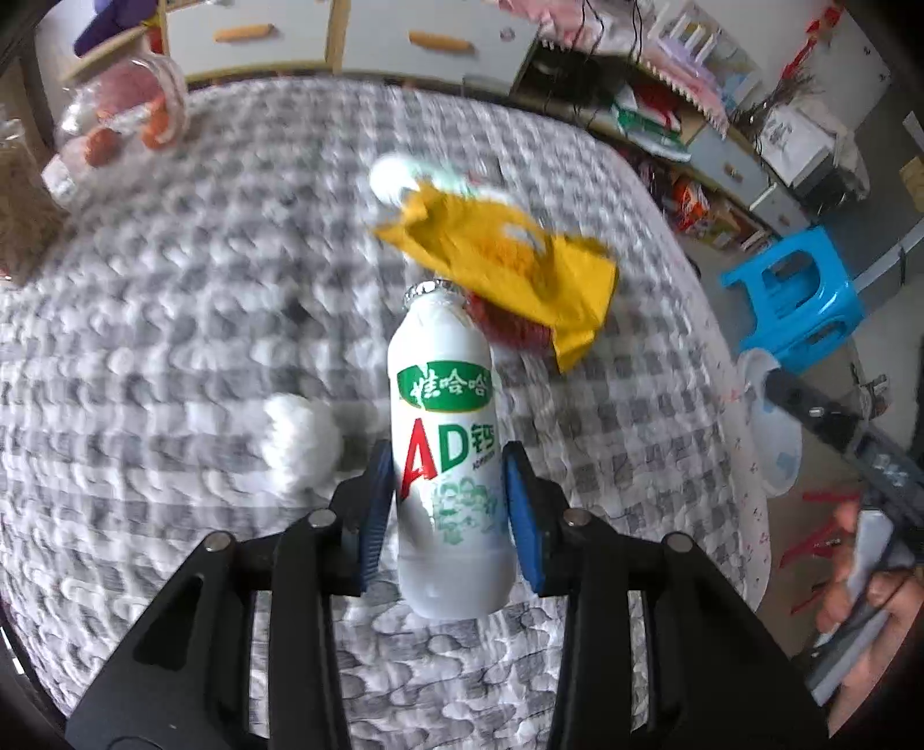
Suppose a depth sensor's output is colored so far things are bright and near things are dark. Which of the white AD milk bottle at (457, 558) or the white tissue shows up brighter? The white tissue
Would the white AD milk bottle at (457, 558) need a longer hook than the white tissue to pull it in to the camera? No
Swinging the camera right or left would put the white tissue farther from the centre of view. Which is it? Right
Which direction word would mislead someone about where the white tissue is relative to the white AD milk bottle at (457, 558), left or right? Right
